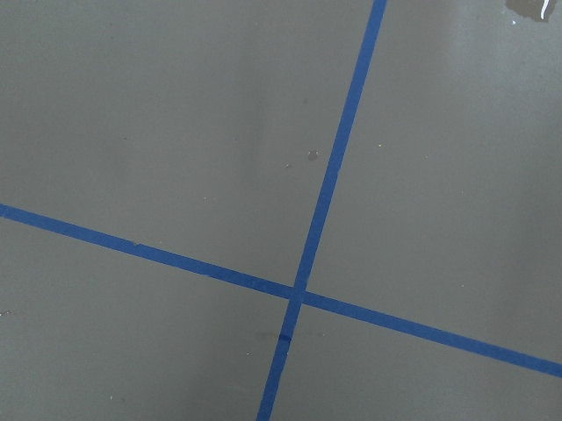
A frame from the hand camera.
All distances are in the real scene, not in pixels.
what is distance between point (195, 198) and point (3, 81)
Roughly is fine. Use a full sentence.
The actual distance between point (195, 198) and point (3, 81) is close to 18 cm.
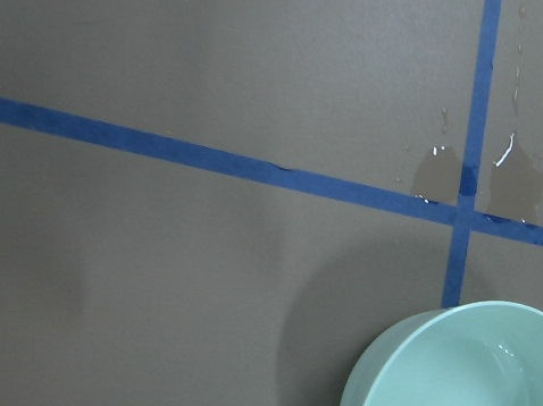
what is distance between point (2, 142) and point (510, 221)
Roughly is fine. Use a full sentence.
The actual distance between point (2, 142) and point (510, 221) is close to 23 cm.
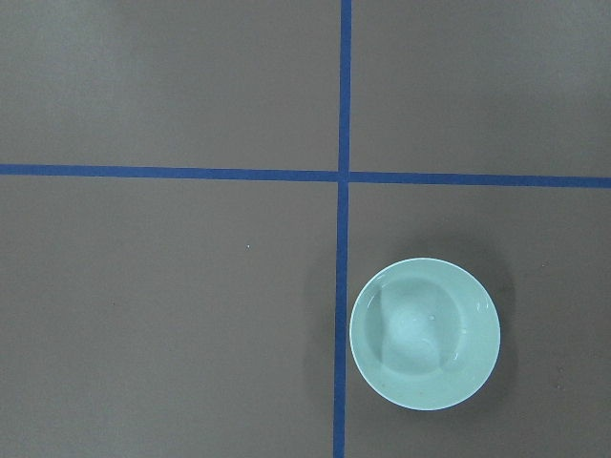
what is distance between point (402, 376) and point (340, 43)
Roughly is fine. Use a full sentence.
The actual distance between point (402, 376) and point (340, 43) is close to 32 cm.
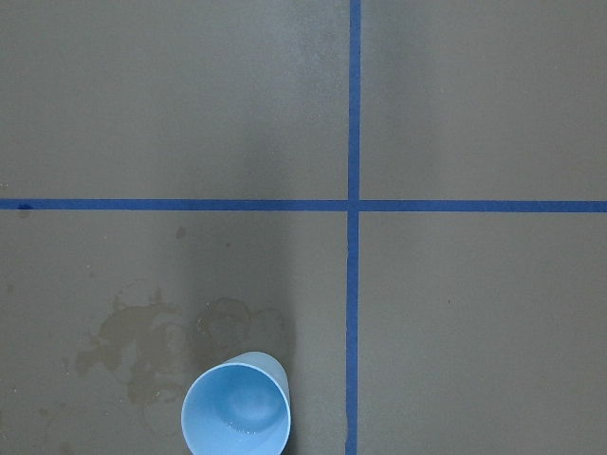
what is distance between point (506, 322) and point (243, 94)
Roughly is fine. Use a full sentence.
The actual distance between point (506, 322) and point (243, 94) is close to 31 cm.
